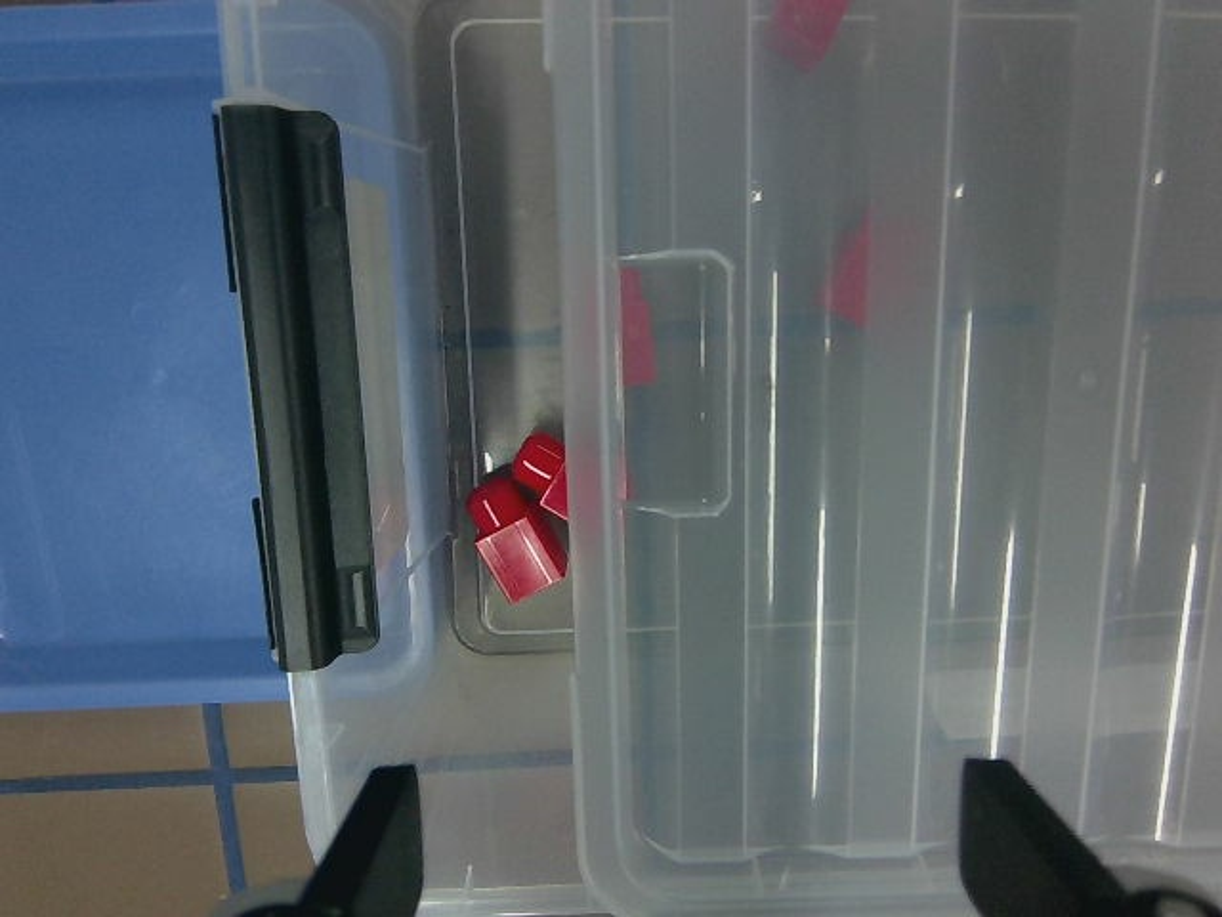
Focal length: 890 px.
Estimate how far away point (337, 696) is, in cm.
31.6
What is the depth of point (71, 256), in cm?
42.9
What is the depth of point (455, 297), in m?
0.438
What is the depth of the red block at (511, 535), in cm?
43.7
